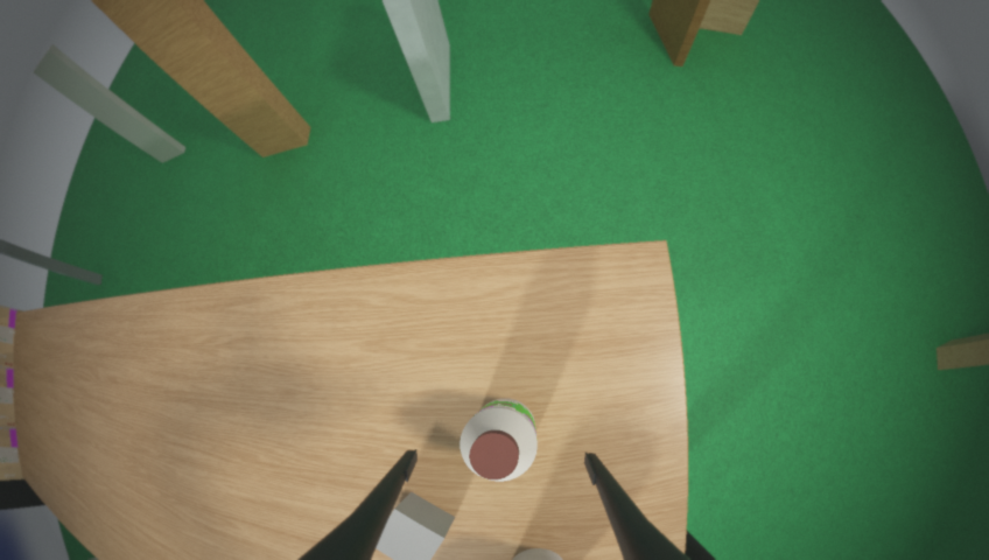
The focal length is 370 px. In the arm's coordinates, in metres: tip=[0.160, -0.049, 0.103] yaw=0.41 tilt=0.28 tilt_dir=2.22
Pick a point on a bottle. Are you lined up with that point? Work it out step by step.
Bottle: pixel (497, 442)
Spot straight below the gripper: (513, 417)
Offset right in the picture ≈ -0.008 m
Offset up in the picture ≈ -0.012 m
Picture right, in the arm's axes = (cos(yaw), sin(yaw)) = (cos(0.41), sin(0.41)) = (0.917, 0.399)
Picture up, in the arm's axes = (-sin(yaw), cos(yaw)) = (-0.399, 0.917)
Move = offset right × picture right + offset up × picture up = -0.008 × (0.917, 0.399) + (-0.012) × (-0.399, 0.917) = (-0.003, -0.014) m
Goal = tip + move = (0.160, -0.049) + (-0.003, -0.014) = (0.157, -0.063) m
Length of the move = √((-0.003)² + (-0.014)²) = 0.014 m
Lined up (within 0.02 m)? 0.014 < 0.02, so yes
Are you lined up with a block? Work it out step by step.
Block: pixel (414, 530)
Spot straight below the gripper: (513, 417)
Offset right in the picture ≈ -0.079 m
Offset up in the picture ≈ -0.107 m
Picture right, in the arm's axes = (cos(yaw), sin(yaw)) = (cos(0.41), sin(0.41)) = (0.917, 0.399)
Picture up, in the arm's axes = (-sin(yaw), cos(yaw)) = (-0.399, 0.917)
Move = offset right × picture right + offset up × picture up = -0.079 × (0.917, 0.399) + (-0.107) × (-0.399, 0.917) = (-0.030, -0.130) m
Goal = tip + move = (0.160, -0.049) + (-0.030, -0.130) = (0.130, -0.179) m
Length of the move = √((-0.030)² + (-0.130)²) = 0.133 m
Lined up (within 0.02 m)? 0.133 ≥ 0.02, so no
